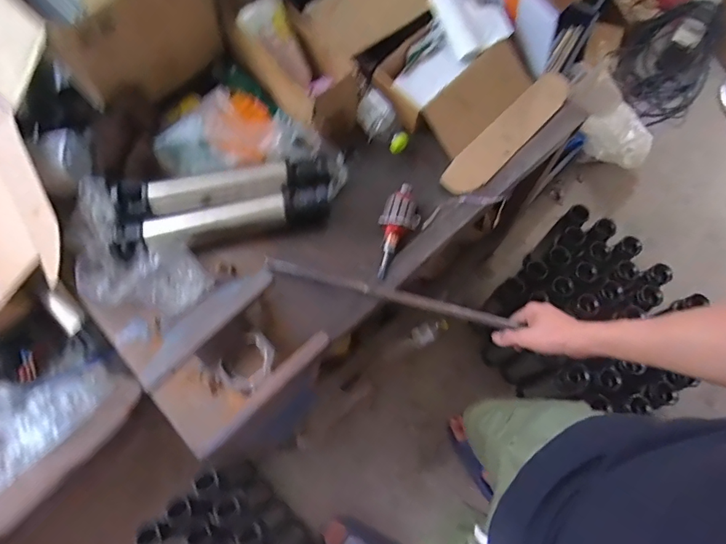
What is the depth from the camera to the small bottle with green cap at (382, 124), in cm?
88.4
